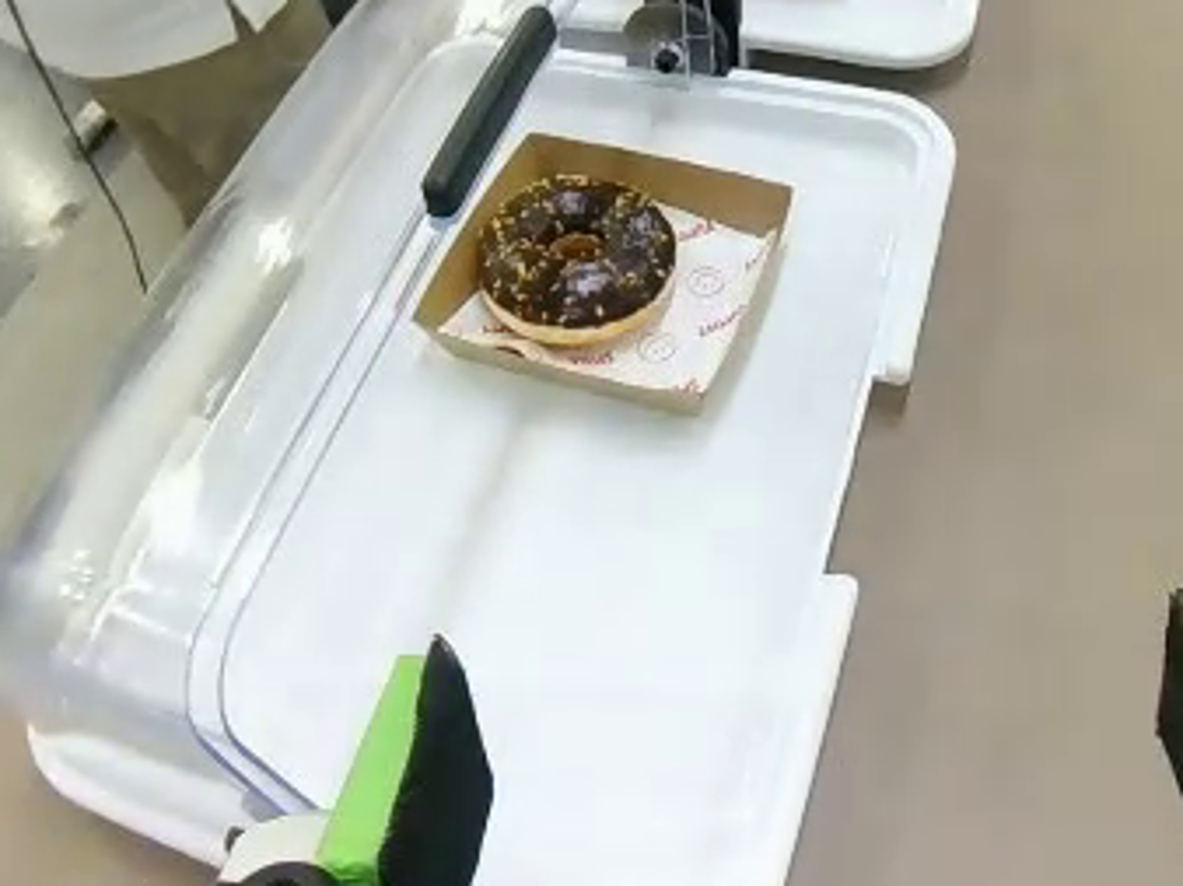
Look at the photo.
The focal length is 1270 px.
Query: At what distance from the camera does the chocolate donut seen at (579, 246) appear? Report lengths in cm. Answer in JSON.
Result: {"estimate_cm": 58.2}
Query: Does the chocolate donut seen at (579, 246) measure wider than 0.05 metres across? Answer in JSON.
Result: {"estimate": true}
